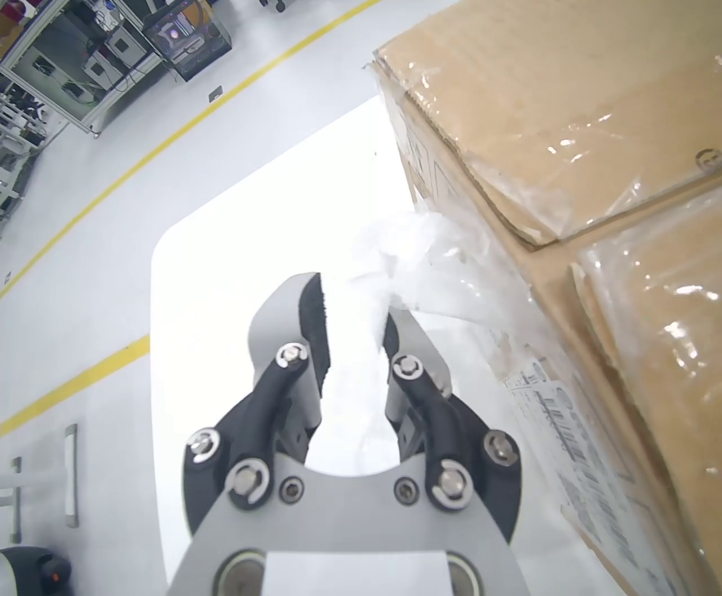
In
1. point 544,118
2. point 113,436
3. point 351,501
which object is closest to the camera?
point 351,501

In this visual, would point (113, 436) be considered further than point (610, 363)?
Yes

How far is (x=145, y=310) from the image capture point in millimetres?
1394

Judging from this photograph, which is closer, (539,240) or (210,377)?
(539,240)

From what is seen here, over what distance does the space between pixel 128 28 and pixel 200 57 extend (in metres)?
0.77

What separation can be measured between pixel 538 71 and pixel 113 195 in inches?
107.17

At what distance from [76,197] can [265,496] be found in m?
3.39

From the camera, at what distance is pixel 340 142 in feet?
1.14

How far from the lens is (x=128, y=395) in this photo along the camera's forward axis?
1.25 meters

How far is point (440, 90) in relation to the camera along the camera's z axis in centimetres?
10.0

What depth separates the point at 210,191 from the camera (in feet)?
4.89

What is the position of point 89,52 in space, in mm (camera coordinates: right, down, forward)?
(-2292, -2184, 2038)

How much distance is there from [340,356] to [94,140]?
3770 millimetres

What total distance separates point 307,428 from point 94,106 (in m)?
3.76

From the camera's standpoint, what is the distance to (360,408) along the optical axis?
0.24 metres

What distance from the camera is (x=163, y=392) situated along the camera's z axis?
0.33 meters

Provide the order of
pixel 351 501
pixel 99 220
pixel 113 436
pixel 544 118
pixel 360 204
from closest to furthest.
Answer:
1. pixel 351 501
2. pixel 544 118
3. pixel 360 204
4. pixel 113 436
5. pixel 99 220

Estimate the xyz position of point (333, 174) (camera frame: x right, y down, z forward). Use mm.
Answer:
(-22, -160, 336)

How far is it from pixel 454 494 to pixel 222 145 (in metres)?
1.99

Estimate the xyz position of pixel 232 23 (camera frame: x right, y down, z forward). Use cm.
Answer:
(-102.3, -239.8, 214.0)

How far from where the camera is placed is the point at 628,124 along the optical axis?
72 millimetres

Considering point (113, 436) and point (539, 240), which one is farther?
point (113, 436)

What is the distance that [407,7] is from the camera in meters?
1.40
